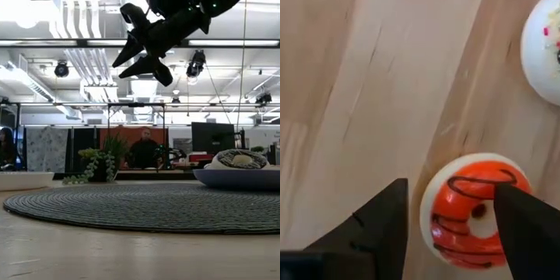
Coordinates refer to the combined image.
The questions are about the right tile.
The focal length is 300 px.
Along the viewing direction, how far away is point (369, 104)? ~0.128 m
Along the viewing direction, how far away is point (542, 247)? ~0.071 m
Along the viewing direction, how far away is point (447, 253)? ~0.128 m
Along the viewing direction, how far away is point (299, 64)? ~0.117 m
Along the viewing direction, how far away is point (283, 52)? ~0.115 m
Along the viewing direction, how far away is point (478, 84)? ~0.144 m
